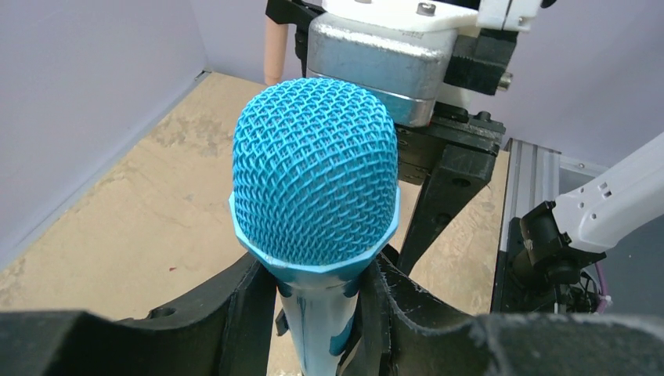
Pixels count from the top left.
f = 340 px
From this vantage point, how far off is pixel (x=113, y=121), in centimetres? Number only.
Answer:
64.6
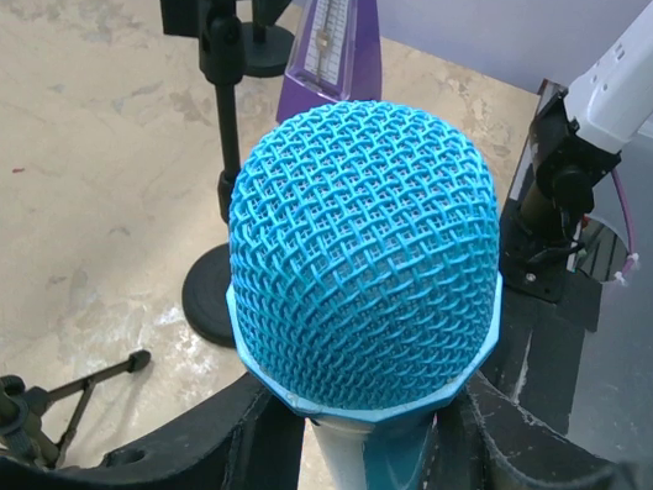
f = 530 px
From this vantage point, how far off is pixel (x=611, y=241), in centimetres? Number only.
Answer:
56.3
